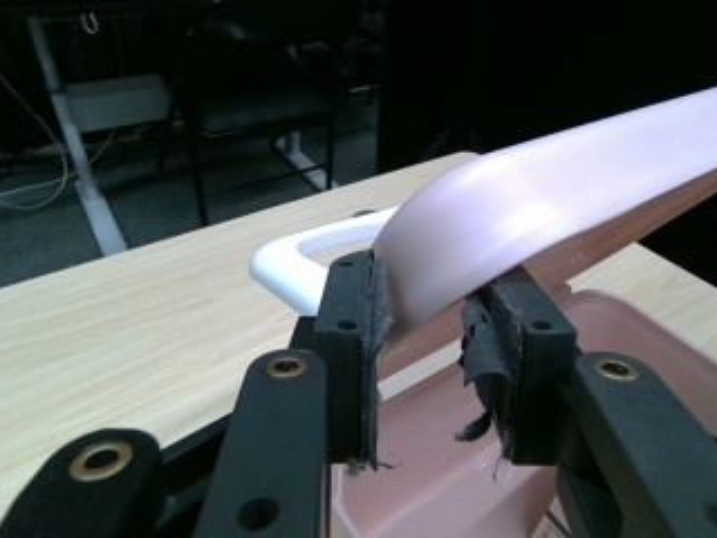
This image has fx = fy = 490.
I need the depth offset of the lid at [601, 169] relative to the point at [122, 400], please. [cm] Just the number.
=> -27.3
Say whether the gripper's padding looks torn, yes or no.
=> Yes, the padding is ragged and torn.
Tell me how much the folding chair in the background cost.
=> Can't tell from the photo.
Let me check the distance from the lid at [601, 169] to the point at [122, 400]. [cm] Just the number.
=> 37.5
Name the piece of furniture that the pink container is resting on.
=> A light wooden table
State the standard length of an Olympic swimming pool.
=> 50 metres
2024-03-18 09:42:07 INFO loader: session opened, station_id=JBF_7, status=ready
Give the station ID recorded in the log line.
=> JBF_7
